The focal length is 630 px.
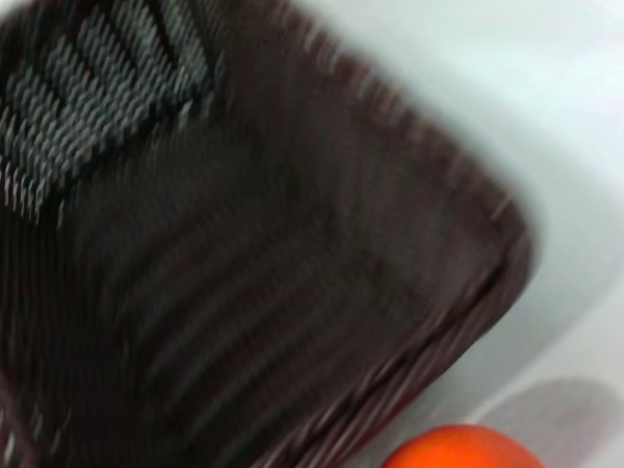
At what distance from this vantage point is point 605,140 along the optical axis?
0.372m

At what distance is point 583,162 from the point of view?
37.1 cm

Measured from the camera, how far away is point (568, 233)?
35.4 centimetres

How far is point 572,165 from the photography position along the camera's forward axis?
1.221 ft

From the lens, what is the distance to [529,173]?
1.244 ft

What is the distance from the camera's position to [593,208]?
356 millimetres
